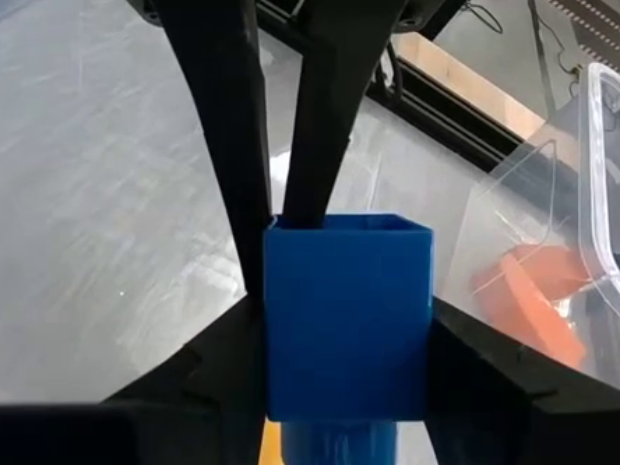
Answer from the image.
The spot at (x=7, y=249) lies at roughly 9.4 inches from the camera.
The spot at (x=108, y=303) sits 9.8 inches from the camera.
Weighing the spot at (x=615, y=80) against the spot at (x=91, y=372) for camera distance, the nearer is the spot at (x=91, y=372).
Of the spot at (x=274, y=303) and the spot at (x=116, y=367), the more distant from the viewpoint is the spot at (x=116, y=367).
The spot at (x=401, y=345) appears at a camera distance of 3.5 inches.
